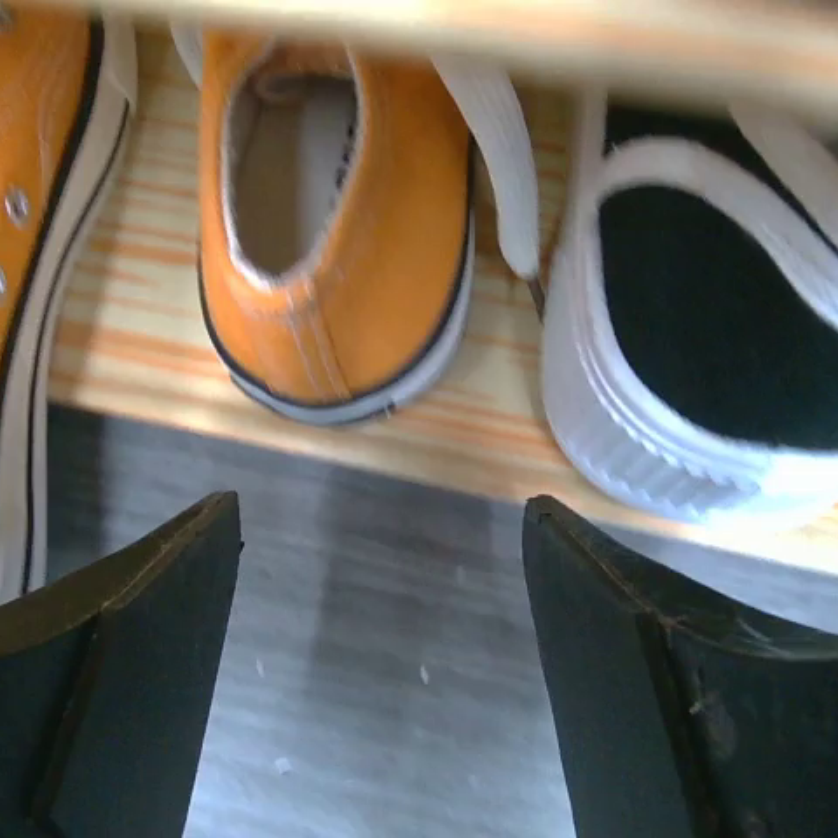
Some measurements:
Q: Relative to my fingertips, how far to the side is the white sole at x=674, y=449 in cm?
A: Right 6 cm.
Q: How far does the arm still need to advance before the fingertips are even with the orange shoe at x=329, y=227 in cm?
A: 2 cm.
